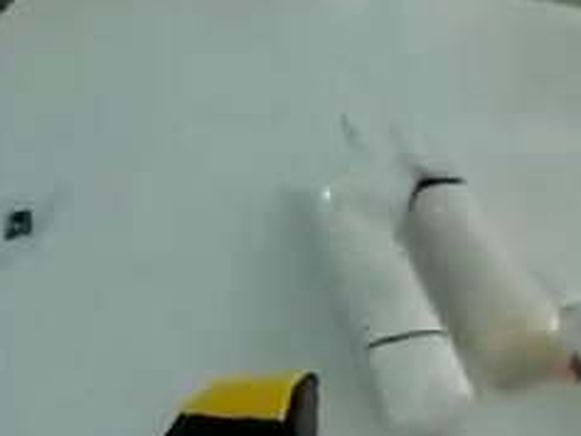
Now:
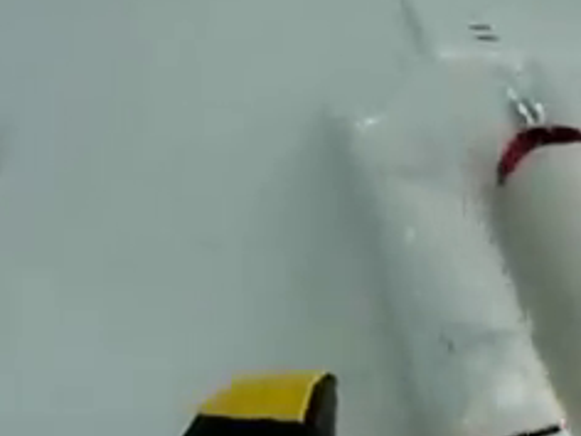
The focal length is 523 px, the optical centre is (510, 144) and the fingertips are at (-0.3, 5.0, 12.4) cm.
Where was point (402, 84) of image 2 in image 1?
[349, 170]
